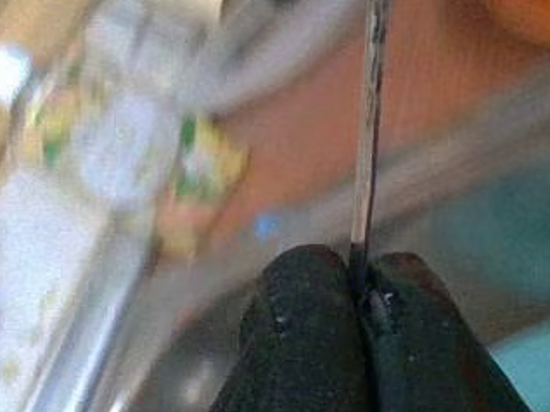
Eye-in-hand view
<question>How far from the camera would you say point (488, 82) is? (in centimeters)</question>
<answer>Depth: 24 cm.</answer>
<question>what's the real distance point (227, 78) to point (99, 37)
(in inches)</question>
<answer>Roughly 5 in.</answer>
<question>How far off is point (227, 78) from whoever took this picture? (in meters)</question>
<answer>I'd say 0.48 m.</answer>
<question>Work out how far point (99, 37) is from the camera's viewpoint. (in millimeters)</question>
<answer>The depth is 558 mm.</answer>
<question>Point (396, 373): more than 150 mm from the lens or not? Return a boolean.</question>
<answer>false</answer>
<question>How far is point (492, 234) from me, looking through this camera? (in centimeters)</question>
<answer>That's 25 cm.</answer>
